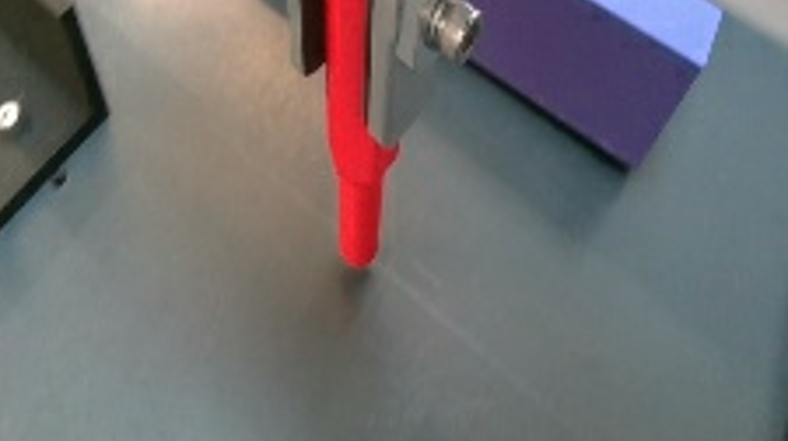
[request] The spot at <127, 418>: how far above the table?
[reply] 0.0 inches
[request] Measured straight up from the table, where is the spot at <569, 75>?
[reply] 1.0 inches
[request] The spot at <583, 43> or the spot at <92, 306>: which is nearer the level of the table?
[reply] the spot at <92, 306>
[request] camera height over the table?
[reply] 7.5 inches
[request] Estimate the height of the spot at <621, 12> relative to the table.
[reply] 2.1 inches
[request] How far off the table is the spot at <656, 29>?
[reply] 2.1 inches
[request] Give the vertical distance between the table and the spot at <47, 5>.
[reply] 1.9 inches
